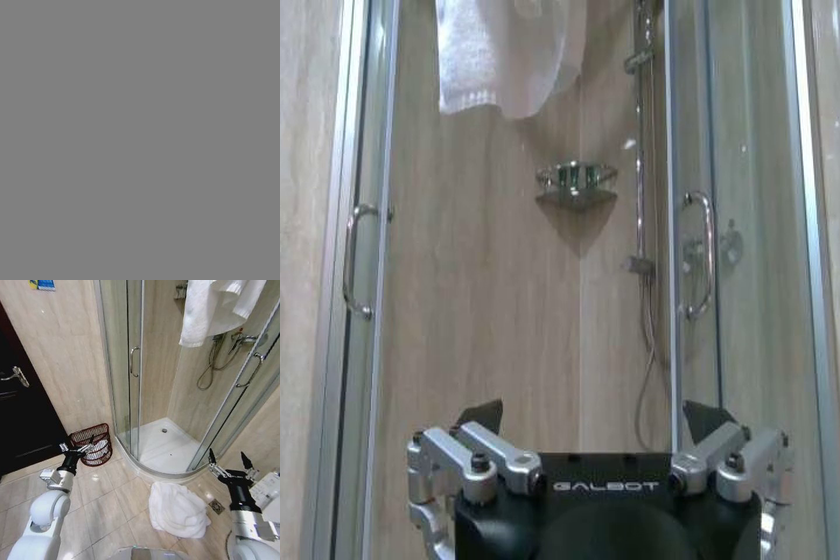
Can you tell how far pixel <368, 458> is from the camera? Reply in plain English. -> It's 24.3 inches away.
So how far is pixel <368, 458> from pixel <553, 299>? Reply in plain English. -> I'd say 37.1 inches.
quick check: pixel <714, 445> or pixel <592, 329> closer to cam? Reply in plain English. -> The nearer one is pixel <714, 445>.
How far does pixel <592, 329> sit from pixel <414, 81>? Reply in plain English. -> Straight line: 35.5 inches.
Please report the distance between the lens and pixel <414, 81>. Reply in plain English. -> Somewhere near 50.2 inches.
closest to cam between pixel <553, 299> and pixel <320, 301>? Reply in plain English. -> Pixel <320, 301>, I think.
So how far away from us is pixel <300, 247> in this picture? Reply in plain English. -> Depth: 41.5 inches.
